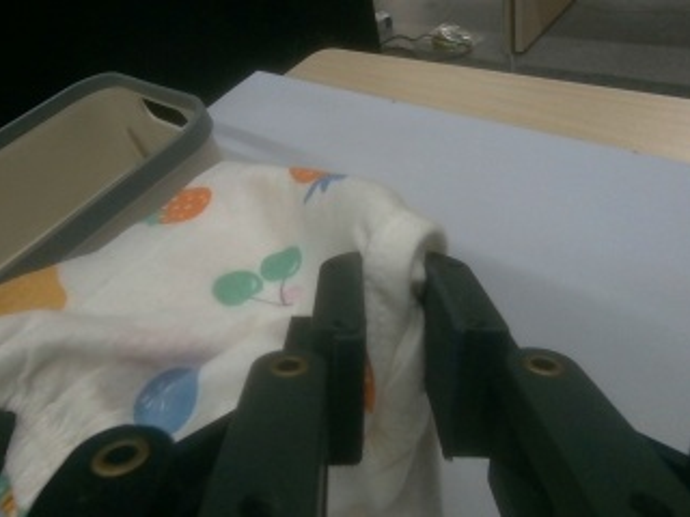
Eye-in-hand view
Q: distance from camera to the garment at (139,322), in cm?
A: 12.0
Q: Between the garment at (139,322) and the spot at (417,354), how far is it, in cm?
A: 7.3
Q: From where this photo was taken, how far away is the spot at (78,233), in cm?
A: 26.5
